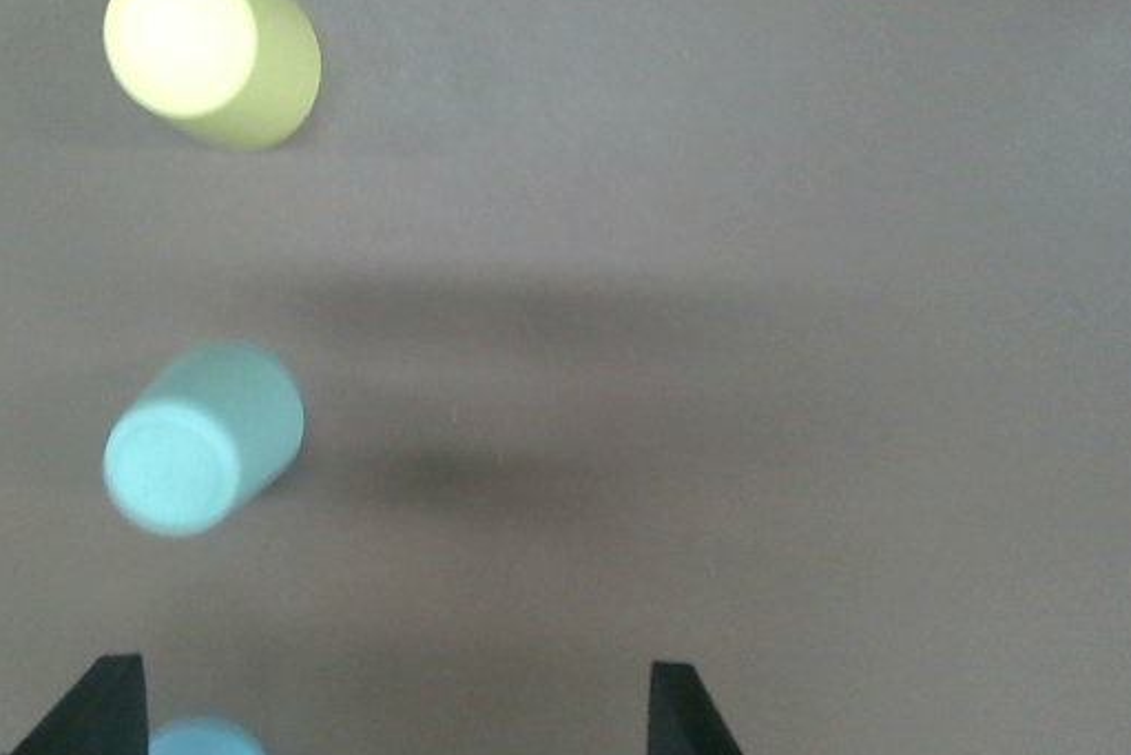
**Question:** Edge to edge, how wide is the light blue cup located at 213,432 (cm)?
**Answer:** I'd estimate 6.2 centimeters.

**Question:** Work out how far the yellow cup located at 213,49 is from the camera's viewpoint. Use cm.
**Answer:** That's 30.8 centimeters.

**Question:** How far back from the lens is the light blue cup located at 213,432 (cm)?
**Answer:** I'd say 33.6 centimeters.

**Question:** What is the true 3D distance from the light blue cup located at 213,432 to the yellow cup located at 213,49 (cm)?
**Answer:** Around 14.3 centimeters, point to point.

